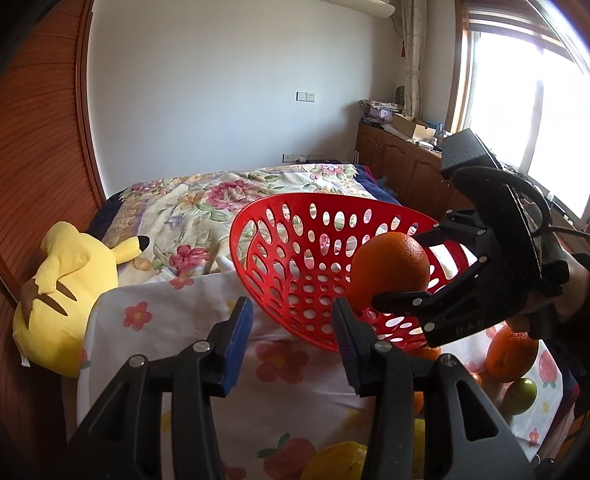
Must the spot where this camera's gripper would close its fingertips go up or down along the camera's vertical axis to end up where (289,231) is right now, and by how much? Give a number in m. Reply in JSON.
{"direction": "up", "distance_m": 0.052}

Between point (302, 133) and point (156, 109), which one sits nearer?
point (156, 109)

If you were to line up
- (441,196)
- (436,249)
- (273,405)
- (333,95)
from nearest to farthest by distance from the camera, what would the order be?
(273,405) → (436,249) → (441,196) → (333,95)

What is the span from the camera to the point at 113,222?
71.8cm

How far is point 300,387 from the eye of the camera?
0.599 ft

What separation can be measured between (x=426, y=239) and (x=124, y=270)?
73.7 centimetres

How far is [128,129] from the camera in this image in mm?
1326

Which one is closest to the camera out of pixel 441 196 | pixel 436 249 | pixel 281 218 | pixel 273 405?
pixel 273 405

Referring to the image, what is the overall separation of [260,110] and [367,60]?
1142 mm

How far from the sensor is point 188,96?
1.365m

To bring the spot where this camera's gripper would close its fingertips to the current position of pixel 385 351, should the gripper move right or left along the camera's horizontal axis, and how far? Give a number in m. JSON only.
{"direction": "right", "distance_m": 0.033}

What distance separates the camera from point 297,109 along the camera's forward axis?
5.596 ft

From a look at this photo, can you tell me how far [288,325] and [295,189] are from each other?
102.5 centimetres

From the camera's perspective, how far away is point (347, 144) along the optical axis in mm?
2053

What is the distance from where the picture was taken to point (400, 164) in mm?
1570

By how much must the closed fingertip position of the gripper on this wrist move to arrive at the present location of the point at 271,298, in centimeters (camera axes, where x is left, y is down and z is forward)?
(2.1, 1.6, 8.4)

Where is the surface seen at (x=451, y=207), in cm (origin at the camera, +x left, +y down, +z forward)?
(-102.5, -24.1, 118.8)

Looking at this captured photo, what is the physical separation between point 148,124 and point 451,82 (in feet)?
8.204

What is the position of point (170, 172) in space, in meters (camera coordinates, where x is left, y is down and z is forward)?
(1.077, -0.635, 1.722)

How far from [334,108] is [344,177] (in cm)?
100.8

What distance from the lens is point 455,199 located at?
1142 mm

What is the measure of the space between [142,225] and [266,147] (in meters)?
1.421

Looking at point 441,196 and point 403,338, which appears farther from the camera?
point 441,196

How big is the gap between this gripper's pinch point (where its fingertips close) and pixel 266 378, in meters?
0.111

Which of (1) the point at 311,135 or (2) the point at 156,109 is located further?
(1) the point at 311,135

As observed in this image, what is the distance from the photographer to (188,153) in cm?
167.2

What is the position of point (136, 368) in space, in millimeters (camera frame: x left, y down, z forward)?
(55, 43, 57)
